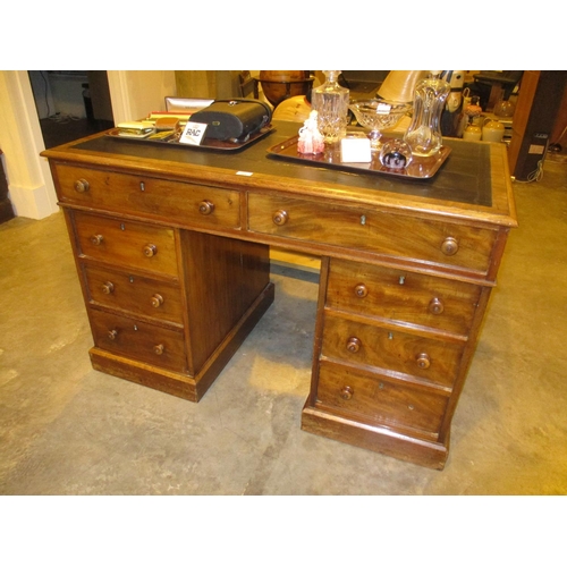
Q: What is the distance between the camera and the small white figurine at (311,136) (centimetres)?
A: 179.0 centimetres
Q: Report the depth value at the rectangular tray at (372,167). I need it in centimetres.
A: 171.9 centimetres
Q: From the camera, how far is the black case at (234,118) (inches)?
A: 73.3 inches
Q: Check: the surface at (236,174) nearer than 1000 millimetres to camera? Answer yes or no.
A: No
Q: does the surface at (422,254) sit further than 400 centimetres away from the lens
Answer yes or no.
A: No
